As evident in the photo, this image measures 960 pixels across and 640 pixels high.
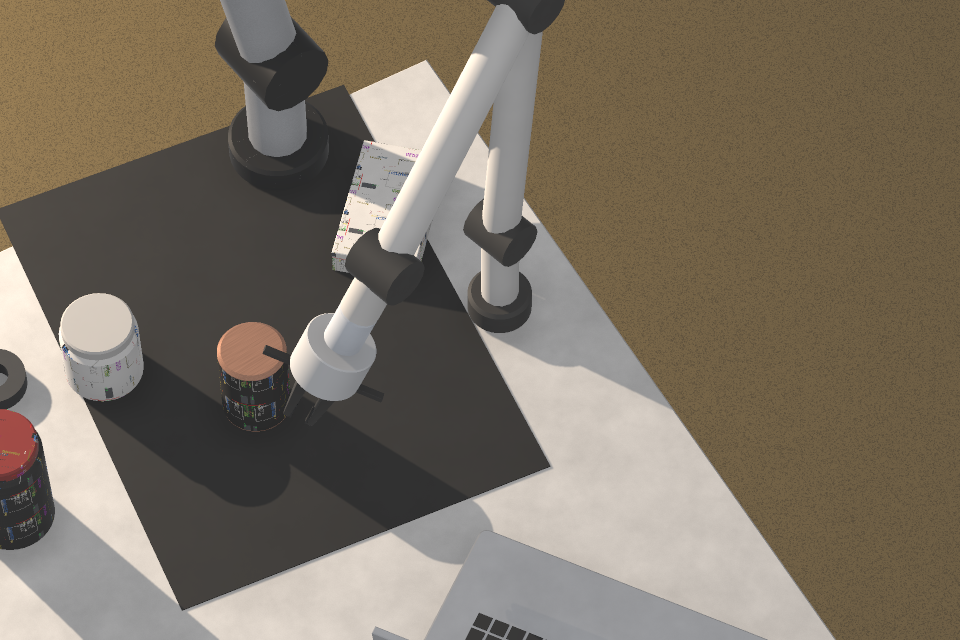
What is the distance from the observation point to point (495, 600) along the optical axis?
3721 millimetres

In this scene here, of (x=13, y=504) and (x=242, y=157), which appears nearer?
(x=13, y=504)

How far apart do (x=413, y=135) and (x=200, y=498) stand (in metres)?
0.53

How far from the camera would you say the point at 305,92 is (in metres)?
3.91

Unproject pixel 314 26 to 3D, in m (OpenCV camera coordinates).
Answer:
(-0.234, -0.416, 5.060)

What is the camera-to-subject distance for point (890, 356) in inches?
187.19

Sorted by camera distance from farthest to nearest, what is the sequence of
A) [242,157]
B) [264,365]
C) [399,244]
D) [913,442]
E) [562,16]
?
[562,16] > [913,442] > [242,157] > [264,365] > [399,244]

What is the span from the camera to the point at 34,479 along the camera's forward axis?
3.68 meters

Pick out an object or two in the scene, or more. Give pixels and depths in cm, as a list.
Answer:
- jar [100,347]: 379.1 cm

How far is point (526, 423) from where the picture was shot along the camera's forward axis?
12.637 feet

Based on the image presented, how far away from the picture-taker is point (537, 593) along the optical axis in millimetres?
3725

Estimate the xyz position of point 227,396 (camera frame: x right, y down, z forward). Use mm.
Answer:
(-269, 81, 3805)

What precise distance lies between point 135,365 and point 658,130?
1.31 meters

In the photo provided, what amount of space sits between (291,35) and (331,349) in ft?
1.36

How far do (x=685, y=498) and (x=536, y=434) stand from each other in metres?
0.18

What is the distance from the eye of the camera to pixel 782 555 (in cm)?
458.8

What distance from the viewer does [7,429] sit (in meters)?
3.67

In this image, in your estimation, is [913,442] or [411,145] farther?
[913,442]
